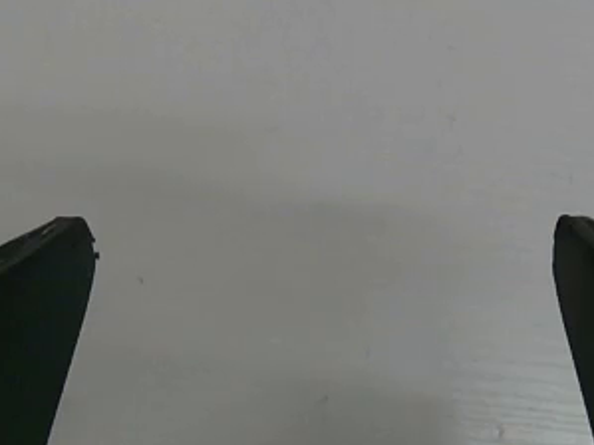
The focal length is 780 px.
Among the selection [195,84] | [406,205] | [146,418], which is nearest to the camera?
[146,418]

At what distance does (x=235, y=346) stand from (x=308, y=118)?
0.077 meters

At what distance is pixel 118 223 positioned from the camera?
23.5cm

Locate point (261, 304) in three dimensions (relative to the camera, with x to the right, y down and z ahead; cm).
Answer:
(-1.0, 2.3, 22.2)

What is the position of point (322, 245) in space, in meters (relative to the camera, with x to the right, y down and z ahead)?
(0.008, 0.006, 0.229)

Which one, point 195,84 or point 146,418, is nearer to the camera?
point 146,418

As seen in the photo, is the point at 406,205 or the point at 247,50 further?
the point at 247,50

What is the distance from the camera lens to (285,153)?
243mm

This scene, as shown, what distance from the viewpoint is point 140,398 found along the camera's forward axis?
0.697 ft

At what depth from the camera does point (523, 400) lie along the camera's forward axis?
0.207 meters

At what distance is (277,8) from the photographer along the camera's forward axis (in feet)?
0.884

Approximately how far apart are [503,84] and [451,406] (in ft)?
0.350

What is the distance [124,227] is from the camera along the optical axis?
0.235m

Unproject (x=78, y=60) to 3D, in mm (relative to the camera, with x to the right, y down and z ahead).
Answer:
(-73, -55, 263)

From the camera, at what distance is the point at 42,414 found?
135 millimetres

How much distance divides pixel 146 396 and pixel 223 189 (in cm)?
6.4

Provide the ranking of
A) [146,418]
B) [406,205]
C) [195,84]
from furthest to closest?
[195,84] > [406,205] > [146,418]

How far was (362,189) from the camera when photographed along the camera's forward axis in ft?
0.776

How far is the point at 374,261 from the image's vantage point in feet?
0.742

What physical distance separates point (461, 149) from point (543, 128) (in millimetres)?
28

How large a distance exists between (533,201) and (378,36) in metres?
0.078

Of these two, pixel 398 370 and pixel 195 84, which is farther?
pixel 195 84

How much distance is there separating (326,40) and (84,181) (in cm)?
9.2
